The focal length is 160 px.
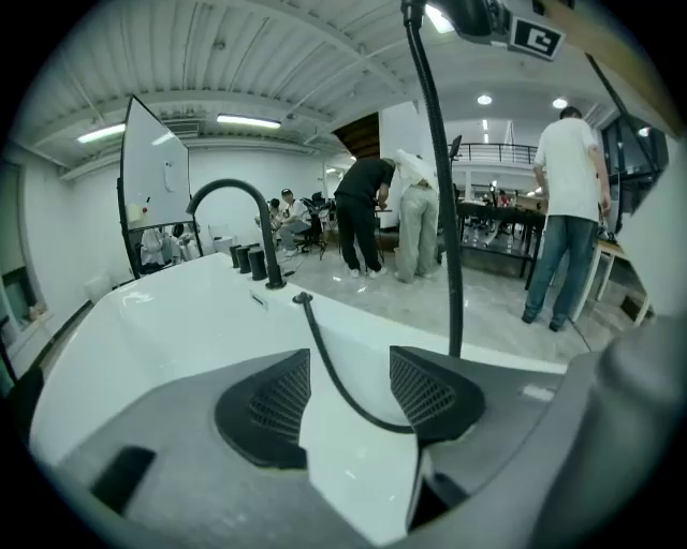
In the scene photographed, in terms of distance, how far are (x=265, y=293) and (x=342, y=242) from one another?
4.624 feet

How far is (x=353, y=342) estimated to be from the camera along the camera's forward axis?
234mm

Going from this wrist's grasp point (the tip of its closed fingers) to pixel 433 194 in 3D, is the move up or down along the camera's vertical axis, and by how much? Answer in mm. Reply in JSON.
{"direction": "up", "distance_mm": 724}

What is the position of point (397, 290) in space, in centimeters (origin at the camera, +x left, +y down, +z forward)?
(-47.5, 17.5, 155.1)

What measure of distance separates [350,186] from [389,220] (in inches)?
67.39

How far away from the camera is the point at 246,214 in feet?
11.129

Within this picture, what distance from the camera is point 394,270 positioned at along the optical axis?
200.6cm

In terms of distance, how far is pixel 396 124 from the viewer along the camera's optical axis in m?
2.166

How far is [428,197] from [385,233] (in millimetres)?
1731

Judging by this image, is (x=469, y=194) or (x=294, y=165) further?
(x=469, y=194)

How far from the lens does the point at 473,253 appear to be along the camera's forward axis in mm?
2005

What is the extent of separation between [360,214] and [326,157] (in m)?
4.384

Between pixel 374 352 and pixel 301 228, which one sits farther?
pixel 301 228

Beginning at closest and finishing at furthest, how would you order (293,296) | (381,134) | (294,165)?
(293,296) → (381,134) → (294,165)

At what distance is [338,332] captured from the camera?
248mm

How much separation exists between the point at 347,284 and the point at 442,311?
3.113 ft

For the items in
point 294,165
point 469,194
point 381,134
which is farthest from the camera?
point 469,194

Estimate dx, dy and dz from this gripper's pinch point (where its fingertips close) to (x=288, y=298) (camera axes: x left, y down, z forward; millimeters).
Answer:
(140, 4, 226)

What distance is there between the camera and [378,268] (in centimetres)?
179.4

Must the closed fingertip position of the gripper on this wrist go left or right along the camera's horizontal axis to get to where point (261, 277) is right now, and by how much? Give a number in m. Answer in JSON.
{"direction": "left", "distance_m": 0.257}

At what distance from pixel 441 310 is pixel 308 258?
6.719 feet

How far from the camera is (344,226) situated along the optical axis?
1.610 meters

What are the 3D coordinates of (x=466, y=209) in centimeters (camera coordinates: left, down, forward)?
(-131.3, -70.5, 152.6)

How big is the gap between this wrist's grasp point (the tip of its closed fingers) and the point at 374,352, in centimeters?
12.5

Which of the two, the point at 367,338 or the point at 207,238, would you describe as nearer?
the point at 367,338

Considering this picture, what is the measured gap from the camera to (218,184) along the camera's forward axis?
0.313 metres

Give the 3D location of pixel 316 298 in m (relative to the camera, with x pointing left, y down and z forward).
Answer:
(0.070, 0.056, 0.335)
